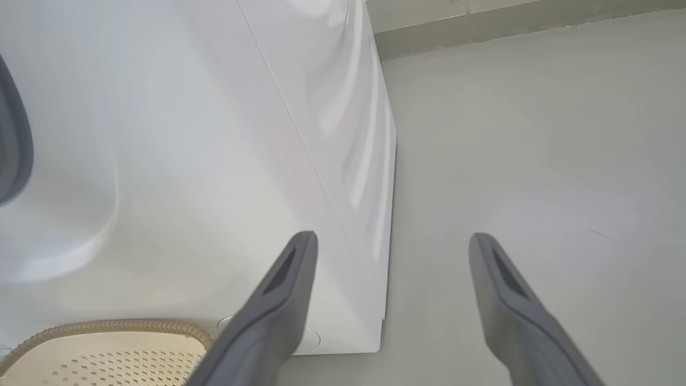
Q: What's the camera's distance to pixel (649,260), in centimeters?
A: 40
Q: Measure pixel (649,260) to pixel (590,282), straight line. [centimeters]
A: 7
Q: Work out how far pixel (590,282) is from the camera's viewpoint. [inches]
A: 16
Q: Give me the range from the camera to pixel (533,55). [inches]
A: 29
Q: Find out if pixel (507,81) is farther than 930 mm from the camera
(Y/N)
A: N
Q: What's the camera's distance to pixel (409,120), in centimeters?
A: 71
